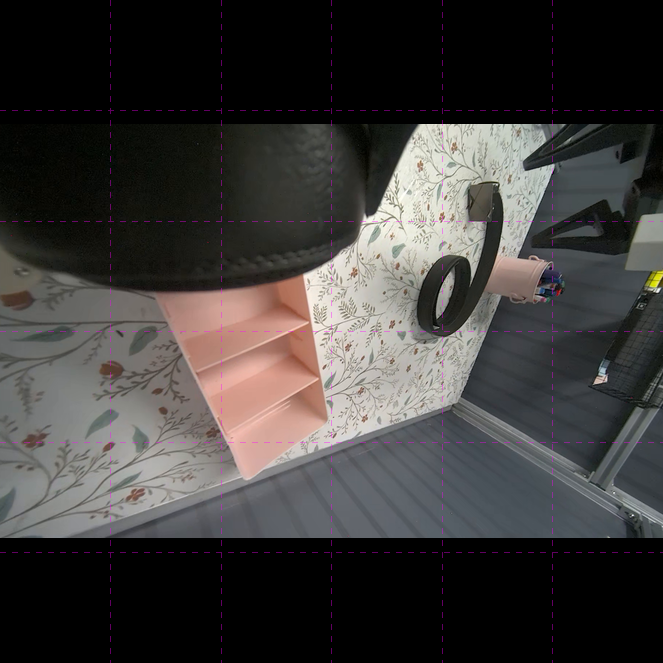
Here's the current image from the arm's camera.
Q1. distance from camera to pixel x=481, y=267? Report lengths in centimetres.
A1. Approximately 58.3 centimeters

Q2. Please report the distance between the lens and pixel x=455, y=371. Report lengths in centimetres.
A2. Approximately 72.4 centimeters

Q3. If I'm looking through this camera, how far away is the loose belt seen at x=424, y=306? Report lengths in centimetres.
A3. Approximately 47.7 centimeters

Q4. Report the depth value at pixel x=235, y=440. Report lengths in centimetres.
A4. Approximately 30.7 centimeters

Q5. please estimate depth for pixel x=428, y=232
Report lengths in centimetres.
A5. Approximately 43.7 centimeters

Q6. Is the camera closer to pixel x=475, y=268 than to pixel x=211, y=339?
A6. No

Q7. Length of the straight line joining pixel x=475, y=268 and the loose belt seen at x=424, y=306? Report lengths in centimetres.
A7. Approximately 22.6 centimeters

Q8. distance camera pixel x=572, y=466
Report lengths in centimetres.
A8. Approximately 61.7 centimeters

